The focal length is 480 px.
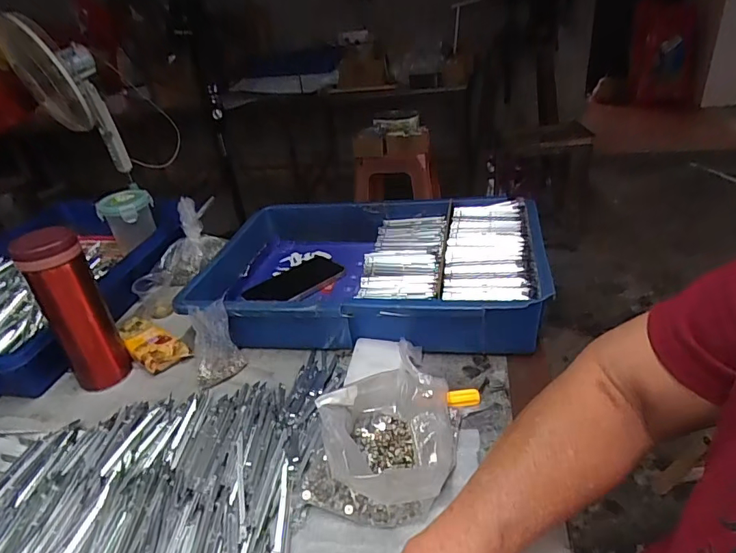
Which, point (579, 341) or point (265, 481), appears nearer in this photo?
point (265, 481)

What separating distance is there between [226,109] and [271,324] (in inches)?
59.58

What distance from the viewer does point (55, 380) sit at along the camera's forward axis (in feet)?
1.800

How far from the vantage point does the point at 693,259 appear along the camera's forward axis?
1.662m

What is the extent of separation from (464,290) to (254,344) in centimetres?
25.5

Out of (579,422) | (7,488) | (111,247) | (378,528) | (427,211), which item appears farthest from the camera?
(111,247)

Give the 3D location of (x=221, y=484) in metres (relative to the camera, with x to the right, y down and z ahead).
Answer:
(-0.121, 0.171, 0.394)

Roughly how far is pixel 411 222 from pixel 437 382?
12.50 inches

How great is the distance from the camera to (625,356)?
0.308 m

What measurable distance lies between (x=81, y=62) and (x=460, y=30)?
3.953ft

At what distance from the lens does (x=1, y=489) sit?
1.416ft

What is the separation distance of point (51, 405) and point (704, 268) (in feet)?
6.281

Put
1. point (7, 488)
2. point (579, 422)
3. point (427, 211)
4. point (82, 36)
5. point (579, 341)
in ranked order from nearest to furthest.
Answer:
point (579, 422) → point (7, 488) → point (427, 211) → point (579, 341) → point (82, 36)

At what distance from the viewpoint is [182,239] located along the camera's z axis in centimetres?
72.4

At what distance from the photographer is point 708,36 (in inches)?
80.62

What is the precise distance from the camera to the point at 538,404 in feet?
1.089

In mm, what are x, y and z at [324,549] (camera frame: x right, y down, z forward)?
(-33, 206, 361)

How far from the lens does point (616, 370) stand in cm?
30.9

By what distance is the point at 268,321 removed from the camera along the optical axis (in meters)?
0.538

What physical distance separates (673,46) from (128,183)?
228.5cm

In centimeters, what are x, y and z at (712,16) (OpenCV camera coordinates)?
(147.1, -110.9, 204.2)

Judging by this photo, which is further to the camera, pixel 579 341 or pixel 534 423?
pixel 579 341

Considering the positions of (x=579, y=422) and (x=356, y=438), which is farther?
(x=356, y=438)
